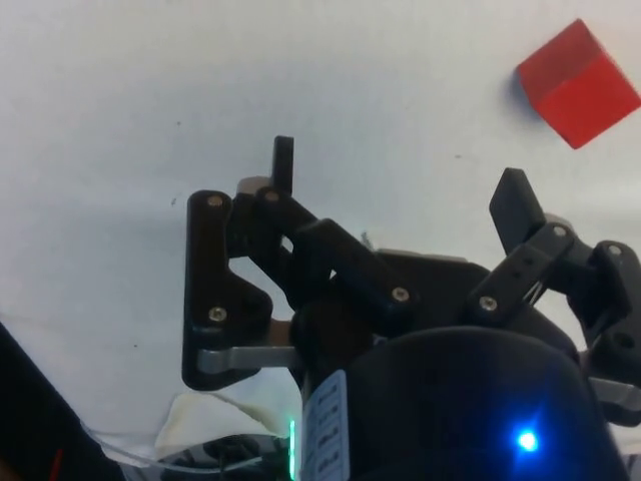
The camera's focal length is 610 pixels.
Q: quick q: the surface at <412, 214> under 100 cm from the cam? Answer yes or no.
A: yes
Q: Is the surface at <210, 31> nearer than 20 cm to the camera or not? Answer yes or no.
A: no
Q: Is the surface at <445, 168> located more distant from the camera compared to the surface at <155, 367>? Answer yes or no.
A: no
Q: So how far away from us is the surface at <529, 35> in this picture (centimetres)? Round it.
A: 40 cm
